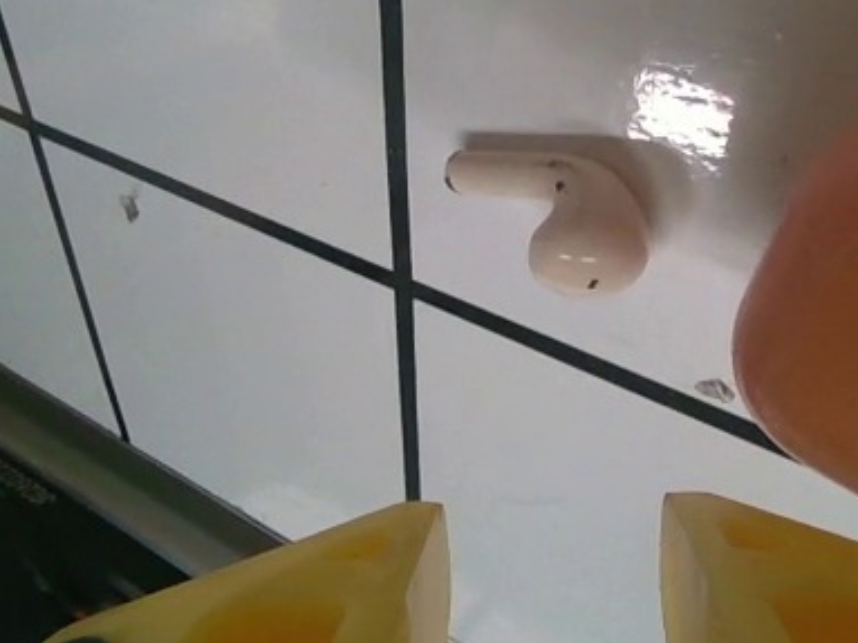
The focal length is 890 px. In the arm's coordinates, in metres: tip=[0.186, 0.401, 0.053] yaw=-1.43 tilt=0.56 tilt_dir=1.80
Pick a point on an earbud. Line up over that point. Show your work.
Earbud: pixel (567, 216)
Where the gripper would land: (701, 344)
Gap right in the image: about -0.018 m
Gap up in the image: about 0.019 m
Image right, in the arm's axes = (cos(yaw), sin(yaw)) = (cos(-1.43), sin(-1.43)) = (0.140, -0.990)
Image up, in the arm's axes = (-sin(yaw), cos(yaw)) = (0.990, 0.140)
Move = gap right * image right + gap up * image up = -0.018 * (0.140, -0.990) + 0.019 * (0.990, 0.140) = (0.016, 0.020) m
Target = tip + move = (0.186, 0.401) + (0.016, 0.020) = (0.202, 0.421) m
Length of the move = sqrt(0.016^2 + 0.020^2) = 0.026 m
Lined up already (within 0.02 m)? 0.026 >= 0.02, so no
